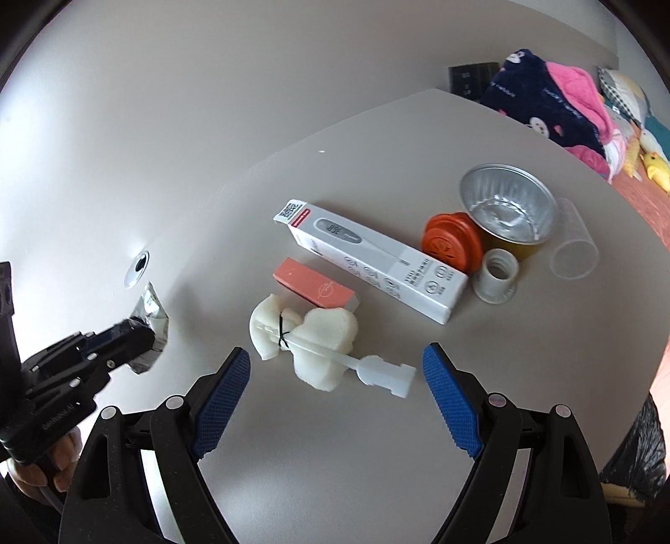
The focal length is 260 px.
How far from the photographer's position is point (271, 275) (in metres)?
0.215

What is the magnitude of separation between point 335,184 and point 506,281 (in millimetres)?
191

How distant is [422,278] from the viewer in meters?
0.146

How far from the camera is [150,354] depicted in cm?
14.0

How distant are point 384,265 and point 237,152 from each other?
0.279 metres

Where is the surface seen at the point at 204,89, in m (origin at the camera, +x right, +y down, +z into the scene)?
(-0.161, -0.235, 0.217)

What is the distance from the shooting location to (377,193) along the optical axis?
0.760 ft

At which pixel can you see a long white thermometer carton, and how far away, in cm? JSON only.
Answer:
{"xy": [373, 262], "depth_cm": 16.2}

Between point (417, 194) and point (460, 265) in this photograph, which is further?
point (417, 194)

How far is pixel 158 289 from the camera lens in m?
0.258

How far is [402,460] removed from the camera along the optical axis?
12.0 cm

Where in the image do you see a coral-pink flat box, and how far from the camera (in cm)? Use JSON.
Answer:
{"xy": [314, 285], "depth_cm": 17.5}

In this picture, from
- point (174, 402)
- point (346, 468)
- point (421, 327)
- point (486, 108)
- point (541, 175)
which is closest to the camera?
point (174, 402)

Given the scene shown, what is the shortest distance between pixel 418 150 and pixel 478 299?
185mm

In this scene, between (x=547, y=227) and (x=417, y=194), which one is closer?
(x=547, y=227)

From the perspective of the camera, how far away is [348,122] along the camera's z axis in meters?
0.327

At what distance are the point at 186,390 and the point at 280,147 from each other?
0.328m

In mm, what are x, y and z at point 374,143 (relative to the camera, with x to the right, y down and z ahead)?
(46, -168, 278)

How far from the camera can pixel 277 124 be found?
301 millimetres

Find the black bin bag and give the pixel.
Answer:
(637,452)

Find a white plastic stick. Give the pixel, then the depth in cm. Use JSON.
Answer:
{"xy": [372, 371], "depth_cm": 13.2}
